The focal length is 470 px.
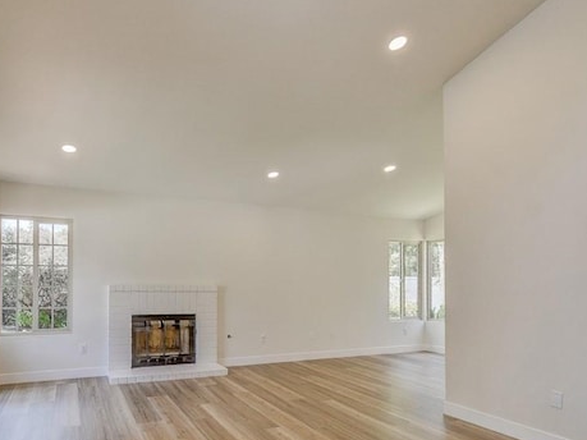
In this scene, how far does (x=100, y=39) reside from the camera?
318 cm

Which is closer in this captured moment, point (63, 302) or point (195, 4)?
point (195, 4)

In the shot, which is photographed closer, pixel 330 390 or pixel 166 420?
pixel 166 420

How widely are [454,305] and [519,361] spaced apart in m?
0.75

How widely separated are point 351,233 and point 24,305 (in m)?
5.06

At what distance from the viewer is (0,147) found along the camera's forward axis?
14.9ft

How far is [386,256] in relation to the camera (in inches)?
336

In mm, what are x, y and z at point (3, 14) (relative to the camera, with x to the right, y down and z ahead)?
(-1860, -1317, 2839)

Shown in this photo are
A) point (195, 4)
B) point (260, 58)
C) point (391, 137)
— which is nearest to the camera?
point (195, 4)

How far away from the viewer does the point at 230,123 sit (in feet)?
15.1

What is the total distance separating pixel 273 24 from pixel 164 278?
13.4 feet

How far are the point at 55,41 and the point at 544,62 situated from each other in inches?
144

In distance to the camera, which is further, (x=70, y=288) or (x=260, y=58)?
(x=70, y=288)

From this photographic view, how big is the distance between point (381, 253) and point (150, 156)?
476 centimetres

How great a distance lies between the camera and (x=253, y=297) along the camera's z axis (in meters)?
7.09

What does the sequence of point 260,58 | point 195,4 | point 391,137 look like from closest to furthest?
point 195,4 → point 260,58 → point 391,137

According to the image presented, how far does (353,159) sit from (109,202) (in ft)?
10.6

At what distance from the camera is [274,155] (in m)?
5.49

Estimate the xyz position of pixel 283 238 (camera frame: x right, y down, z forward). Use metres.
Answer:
(-0.17, 0.29, 7.45)

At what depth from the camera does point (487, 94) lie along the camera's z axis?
4286 mm

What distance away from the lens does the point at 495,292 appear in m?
4.17

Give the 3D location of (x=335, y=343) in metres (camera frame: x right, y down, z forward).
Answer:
(0.67, 2.00, 7.81)

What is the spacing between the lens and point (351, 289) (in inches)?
317
